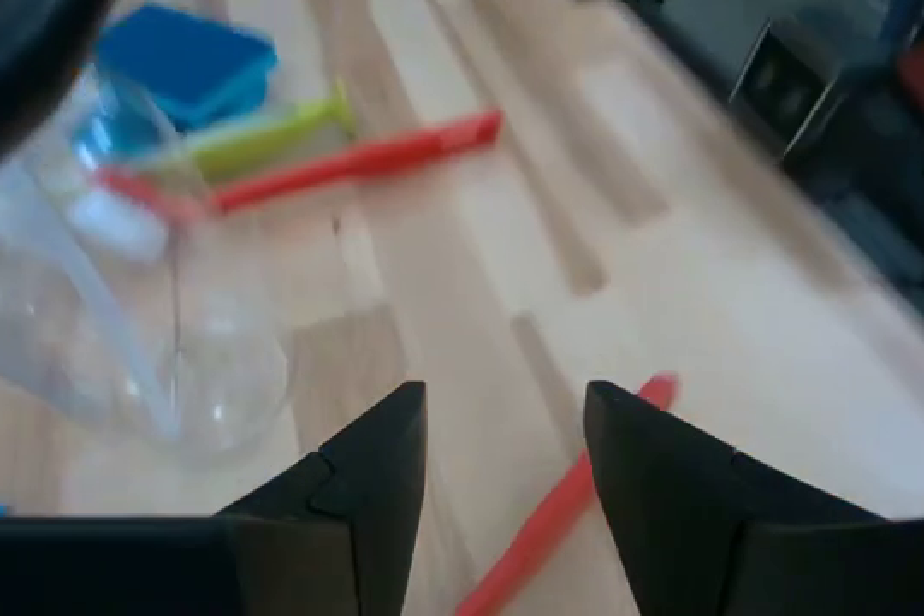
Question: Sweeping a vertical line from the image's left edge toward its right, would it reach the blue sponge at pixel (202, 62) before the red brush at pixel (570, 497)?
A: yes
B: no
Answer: A

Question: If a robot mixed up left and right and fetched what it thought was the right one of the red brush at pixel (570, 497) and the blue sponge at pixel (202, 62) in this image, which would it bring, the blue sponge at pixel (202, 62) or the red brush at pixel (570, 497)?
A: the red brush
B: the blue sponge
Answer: B

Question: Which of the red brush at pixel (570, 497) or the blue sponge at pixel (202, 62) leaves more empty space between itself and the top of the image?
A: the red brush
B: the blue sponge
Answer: A

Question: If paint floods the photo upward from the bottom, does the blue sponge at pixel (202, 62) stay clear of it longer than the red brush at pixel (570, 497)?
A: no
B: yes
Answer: B

